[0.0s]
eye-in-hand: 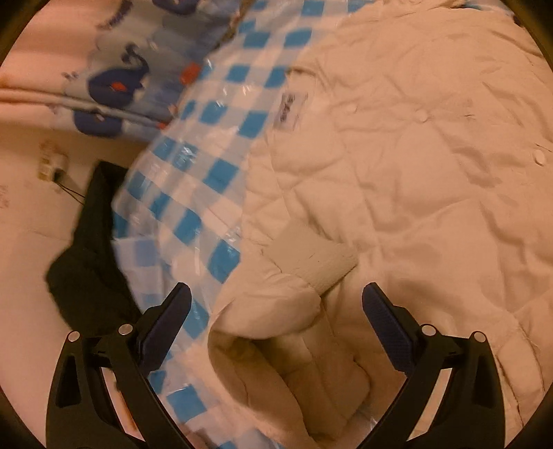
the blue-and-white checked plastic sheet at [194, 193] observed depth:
34.3 cm
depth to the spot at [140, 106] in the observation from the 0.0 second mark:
50.7 cm
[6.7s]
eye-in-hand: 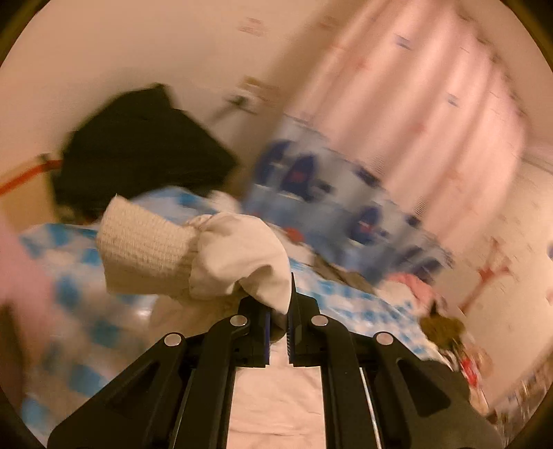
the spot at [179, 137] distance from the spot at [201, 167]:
10.4 cm
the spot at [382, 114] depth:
76.2 cm
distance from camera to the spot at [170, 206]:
45.3 cm
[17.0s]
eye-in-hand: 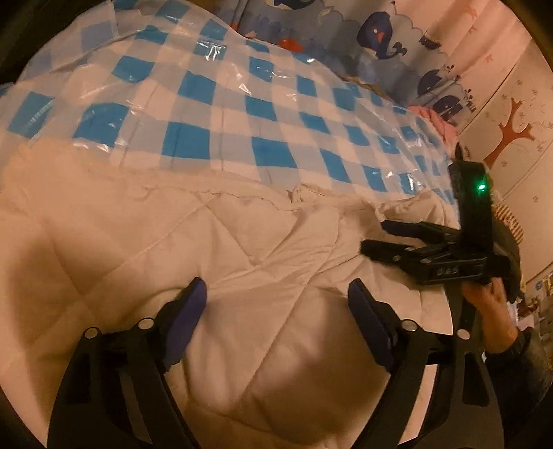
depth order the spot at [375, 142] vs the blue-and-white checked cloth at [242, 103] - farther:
the spot at [375, 142]
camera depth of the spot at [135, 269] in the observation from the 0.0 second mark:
35.2 cm
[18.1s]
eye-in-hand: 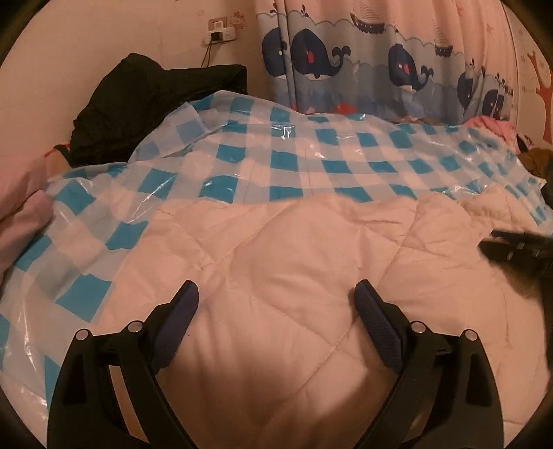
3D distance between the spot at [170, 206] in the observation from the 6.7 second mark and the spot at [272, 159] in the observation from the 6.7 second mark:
46.0 cm
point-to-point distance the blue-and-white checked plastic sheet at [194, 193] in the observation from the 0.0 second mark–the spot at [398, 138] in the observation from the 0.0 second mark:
31.2 cm
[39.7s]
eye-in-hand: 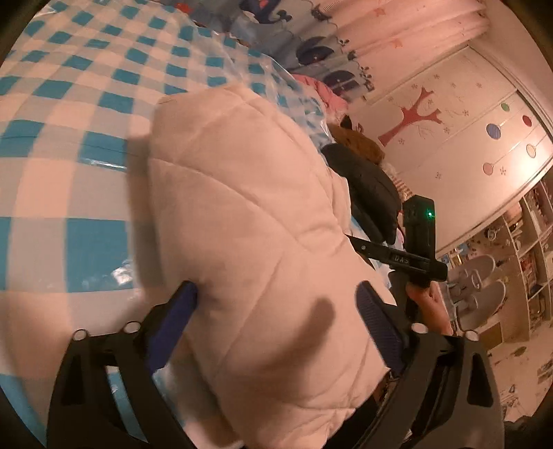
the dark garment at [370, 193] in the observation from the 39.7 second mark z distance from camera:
54.3 cm
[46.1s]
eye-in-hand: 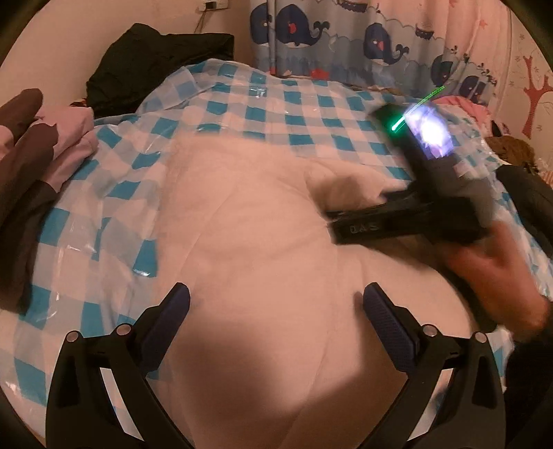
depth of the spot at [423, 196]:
11.9 cm
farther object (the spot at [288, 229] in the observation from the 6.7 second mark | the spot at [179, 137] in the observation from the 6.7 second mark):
the spot at [288, 229] in the observation from the 6.7 second mark
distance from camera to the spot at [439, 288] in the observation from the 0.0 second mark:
11.2 cm
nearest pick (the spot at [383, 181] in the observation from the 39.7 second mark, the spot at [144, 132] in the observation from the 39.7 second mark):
the spot at [144, 132] in the observation from the 39.7 second mark
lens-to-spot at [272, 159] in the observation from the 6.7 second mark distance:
78.8 cm
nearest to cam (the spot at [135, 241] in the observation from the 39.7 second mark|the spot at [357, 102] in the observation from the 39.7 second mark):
the spot at [135, 241] in the observation from the 39.7 second mark
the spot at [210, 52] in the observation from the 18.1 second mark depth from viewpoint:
68.7 cm
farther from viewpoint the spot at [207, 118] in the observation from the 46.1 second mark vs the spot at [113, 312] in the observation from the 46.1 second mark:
the spot at [207, 118] in the observation from the 46.1 second mark
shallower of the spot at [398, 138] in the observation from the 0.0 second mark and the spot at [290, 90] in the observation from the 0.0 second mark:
the spot at [398, 138] in the observation from the 0.0 second mark
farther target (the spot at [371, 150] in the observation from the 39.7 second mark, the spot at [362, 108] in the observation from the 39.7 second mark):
the spot at [362, 108] in the observation from the 39.7 second mark
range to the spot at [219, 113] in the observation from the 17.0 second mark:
26.5 cm
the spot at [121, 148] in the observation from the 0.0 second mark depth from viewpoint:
57.2 cm
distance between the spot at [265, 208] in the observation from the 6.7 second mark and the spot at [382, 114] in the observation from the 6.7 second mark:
67.4 cm
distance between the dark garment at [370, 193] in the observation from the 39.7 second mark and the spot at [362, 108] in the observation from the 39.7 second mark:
139.2 cm
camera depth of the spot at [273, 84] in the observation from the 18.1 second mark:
66.5 cm
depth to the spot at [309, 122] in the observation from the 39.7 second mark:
81.4 cm
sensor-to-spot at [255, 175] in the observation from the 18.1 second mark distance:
36.9 cm
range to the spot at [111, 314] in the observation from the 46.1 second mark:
14.6 cm
